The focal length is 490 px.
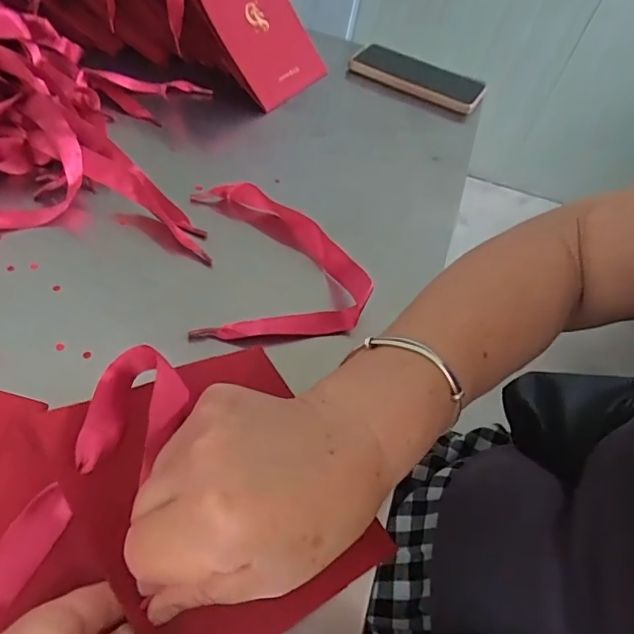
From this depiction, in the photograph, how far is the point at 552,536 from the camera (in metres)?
0.31

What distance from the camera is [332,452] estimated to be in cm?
19.6

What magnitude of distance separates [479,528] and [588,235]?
0.667 feet

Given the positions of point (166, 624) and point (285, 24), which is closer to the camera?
point (166, 624)

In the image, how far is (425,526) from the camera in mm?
375

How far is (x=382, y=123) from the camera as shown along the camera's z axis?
575mm

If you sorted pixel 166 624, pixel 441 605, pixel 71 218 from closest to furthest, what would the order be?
pixel 166 624 < pixel 441 605 < pixel 71 218

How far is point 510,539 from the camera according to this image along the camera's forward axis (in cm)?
33.0

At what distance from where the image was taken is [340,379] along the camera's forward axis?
9.26 inches

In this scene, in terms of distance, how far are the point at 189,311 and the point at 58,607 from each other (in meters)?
0.31

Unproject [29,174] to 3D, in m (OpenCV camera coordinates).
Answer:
(-0.238, -0.117, 0.388)

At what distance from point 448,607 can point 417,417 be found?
185mm

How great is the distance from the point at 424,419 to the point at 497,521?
0.17m

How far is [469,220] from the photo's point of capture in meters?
0.61

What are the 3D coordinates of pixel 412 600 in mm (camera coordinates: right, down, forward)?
(64, 195, 341)

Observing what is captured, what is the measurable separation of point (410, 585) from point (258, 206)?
12.27 inches

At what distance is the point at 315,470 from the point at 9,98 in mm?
395

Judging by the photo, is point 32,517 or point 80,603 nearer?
point 80,603

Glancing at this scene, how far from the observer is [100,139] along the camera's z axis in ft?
1.30

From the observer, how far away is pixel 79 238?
1.235 ft

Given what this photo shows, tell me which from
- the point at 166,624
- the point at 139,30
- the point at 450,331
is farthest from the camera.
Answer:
the point at 139,30

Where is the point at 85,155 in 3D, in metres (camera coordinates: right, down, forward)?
(-0.180, -0.125, 0.370)

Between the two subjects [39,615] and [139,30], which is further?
[139,30]
